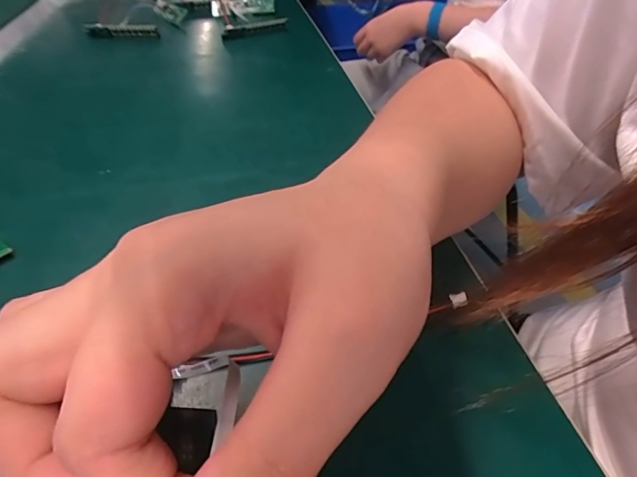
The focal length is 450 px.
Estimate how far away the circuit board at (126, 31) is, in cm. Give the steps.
Edges: (84, 29), (158, 31)
Real size ~ 8.9 cm
Size in the image = sqrt((158 - 84)**2 + (31 - 29)**2) = 74 px
Depth = focal length * real size / size in the image = 450 * 8.9 / 74 = 54.1 cm
